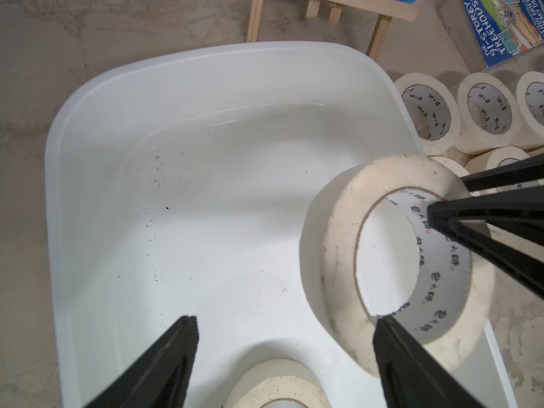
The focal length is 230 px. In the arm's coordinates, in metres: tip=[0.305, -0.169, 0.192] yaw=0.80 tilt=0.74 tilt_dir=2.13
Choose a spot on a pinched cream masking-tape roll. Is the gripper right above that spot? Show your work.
Pinched cream masking-tape roll: at (443, 315)
Spot straight below the gripper: (258, 285)
Offset right in the image ≈ 0.098 m
Offset up in the image ≈ -0.006 m
Image right, in the arm's axes = (cos(yaw), sin(yaw)) = (cos(0.80), sin(0.80)) = (0.697, 0.717)
Image up, in the arm's axes = (-sin(yaw), cos(yaw)) = (-0.717, 0.697)
Move = offset right × image right + offset up × image up = 0.098 × (0.697, 0.717) + (-0.006) × (-0.717, 0.697) = (0.073, 0.066) m
Target = tip + move = (0.305, -0.169) + (0.073, 0.066) = (0.378, -0.103) m
Distance to move = √(0.073² + 0.066²) = 0.098 m
Lined up (within 0.02 m)? 0.098 ≥ 0.02, so no
